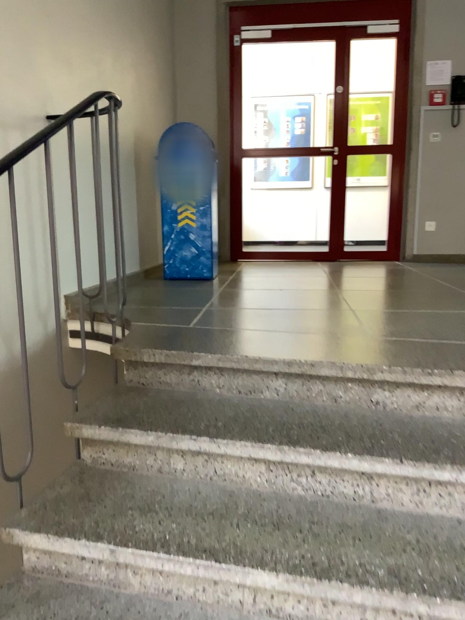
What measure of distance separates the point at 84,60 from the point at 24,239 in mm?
1709

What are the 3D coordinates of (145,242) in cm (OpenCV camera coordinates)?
(-63, -44, 377)

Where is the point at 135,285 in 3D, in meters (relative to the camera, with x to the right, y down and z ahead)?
(-0.62, -0.11, 3.33)

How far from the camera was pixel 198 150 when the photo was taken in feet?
11.8

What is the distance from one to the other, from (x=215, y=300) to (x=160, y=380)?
96 centimetres

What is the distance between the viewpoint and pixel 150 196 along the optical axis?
378 cm

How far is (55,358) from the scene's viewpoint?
2.12 m

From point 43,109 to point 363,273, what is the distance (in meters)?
2.38

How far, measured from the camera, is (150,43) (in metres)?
4.09

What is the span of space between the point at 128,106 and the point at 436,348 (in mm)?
2696

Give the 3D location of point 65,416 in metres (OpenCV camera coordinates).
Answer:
(-0.80, 0.54, 2.49)

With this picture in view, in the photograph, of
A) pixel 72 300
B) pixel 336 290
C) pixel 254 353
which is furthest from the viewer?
pixel 336 290

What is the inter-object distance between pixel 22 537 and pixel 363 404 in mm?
1054

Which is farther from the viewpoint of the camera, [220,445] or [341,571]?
[220,445]

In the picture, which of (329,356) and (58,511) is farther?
(329,356)

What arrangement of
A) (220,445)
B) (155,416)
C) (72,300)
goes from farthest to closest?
(72,300), (155,416), (220,445)

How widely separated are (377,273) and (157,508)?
8.95 feet

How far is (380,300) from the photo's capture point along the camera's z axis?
2.68m

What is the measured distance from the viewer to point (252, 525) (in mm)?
1346

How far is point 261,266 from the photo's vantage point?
4.28 meters

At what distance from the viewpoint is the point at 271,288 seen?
3141mm

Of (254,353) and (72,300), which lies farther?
(72,300)

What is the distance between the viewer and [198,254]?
12.1 ft
